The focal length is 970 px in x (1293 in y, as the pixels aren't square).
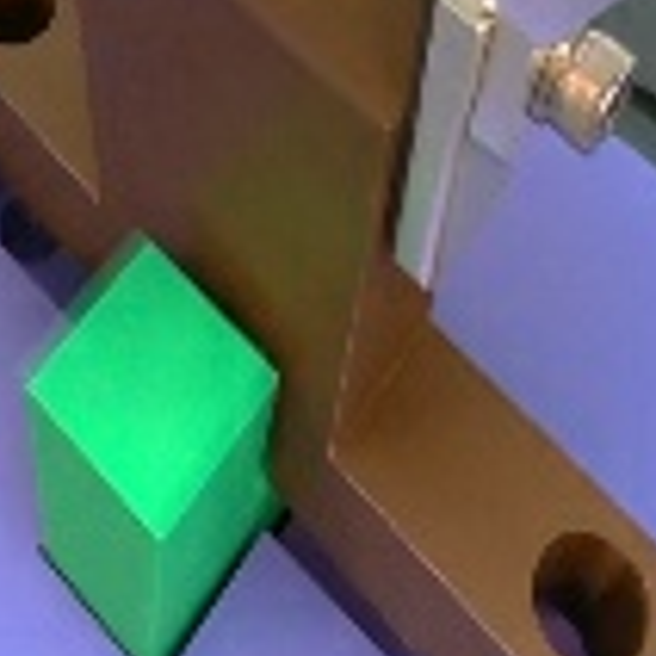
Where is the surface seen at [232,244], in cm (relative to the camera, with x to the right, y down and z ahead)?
(-1.6, -1.0, 16.0)

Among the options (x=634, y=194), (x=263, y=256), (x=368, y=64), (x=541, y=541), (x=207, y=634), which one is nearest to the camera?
(x=368, y=64)

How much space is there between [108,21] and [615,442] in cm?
14.4

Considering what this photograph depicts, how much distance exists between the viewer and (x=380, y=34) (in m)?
0.123

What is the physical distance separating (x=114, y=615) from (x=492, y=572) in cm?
7.1

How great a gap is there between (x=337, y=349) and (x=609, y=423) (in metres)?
0.107

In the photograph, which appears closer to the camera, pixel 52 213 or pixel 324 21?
pixel 324 21

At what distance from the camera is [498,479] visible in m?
0.181

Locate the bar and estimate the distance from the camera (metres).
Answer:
(281,52), 0.123 metres

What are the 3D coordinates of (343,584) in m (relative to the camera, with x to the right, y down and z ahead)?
(0.003, 0.043, 0.223)

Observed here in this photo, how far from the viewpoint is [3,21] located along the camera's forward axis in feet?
0.734

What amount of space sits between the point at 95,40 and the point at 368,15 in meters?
0.055

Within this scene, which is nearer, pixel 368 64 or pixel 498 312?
pixel 368 64

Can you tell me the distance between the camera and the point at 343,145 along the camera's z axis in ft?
0.407

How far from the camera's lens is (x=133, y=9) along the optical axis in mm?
143

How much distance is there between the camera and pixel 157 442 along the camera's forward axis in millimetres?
154

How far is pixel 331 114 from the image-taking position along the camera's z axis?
12.3 centimetres

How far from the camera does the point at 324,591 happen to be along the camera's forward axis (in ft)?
0.731
